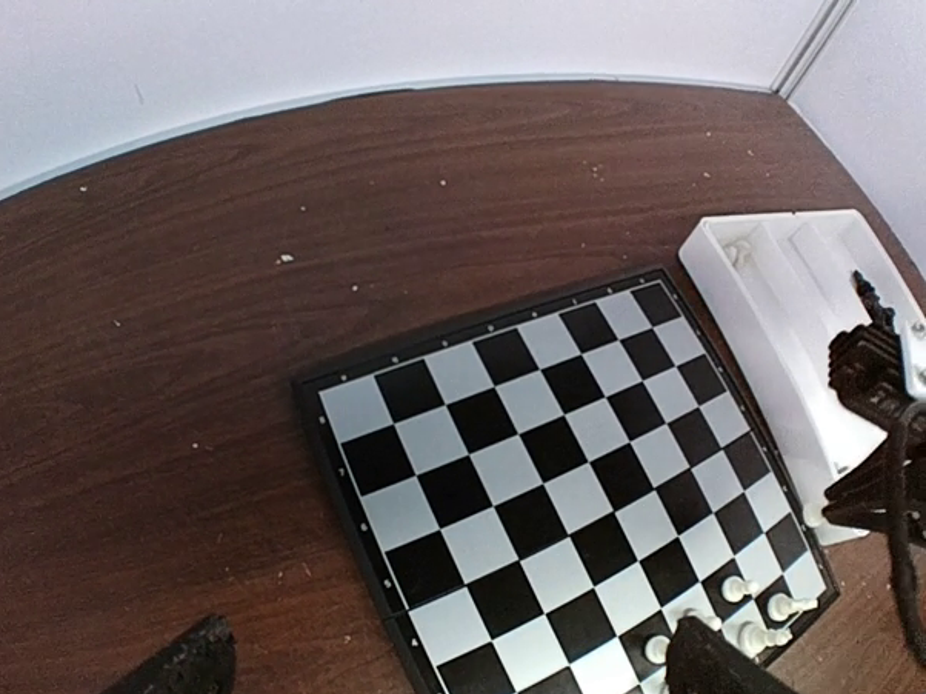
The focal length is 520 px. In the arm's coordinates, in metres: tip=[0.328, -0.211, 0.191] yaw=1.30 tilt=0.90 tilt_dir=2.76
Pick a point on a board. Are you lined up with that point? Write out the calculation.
Board: pixel (551, 470)
Going straight down, the gripper lands at: (408, 636)
Offset right in the picture ≈ 0.077 m
Offset up in the picture ≈ 0.091 m
Picture right, in the arm's axes = (cos(yaw), sin(yaw)) = (cos(1.30), sin(1.30)) = (0.267, 0.964)
Picture up, in the arm's axes = (-sin(yaw), cos(yaw)) = (-0.964, 0.267)
Move = offset right × picture right + offset up × picture up = 0.077 × (0.267, 0.964) + 0.091 × (-0.964, 0.267) = (-0.067, 0.099) m
Goal = tip + move = (0.328, -0.211) + (-0.067, 0.099) = (0.261, -0.112) m
Length of the move = √((-0.067)² + 0.099²) = 0.120 m
Lined up (within 0.02 m)? 0.120 ≥ 0.02, so no
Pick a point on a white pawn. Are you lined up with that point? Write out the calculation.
White pawn: pixel (736, 588)
Going straight down, the gripper lands at: (408, 636)
Offset right in the picture ≈ 0.197 m
Offset up in the picture ≈ 0.014 m
Picture right, in the arm's axes = (cos(yaw), sin(yaw)) = (cos(1.30), sin(1.30)) = (0.267, 0.964)
Picture up, in the arm's axes = (-sin(yaw), cos(yaw)) = (-0.964, 0.267)
Move = offset right × picture right + offset up × picture up = 0.197 × (0.267, 0.964) + 0.014 × (-0.964, 0.267) = (0.039, 0.194) m
Goal = tip + move = (0.328, -0.211) + (0.039, 0.194) = (0.367, -0.017) m
Length of the move = √(0.039² + 0.194²) = 0.198 m
Lined up (within 0.02 m)? 0.198 ≥ 0.02, so no
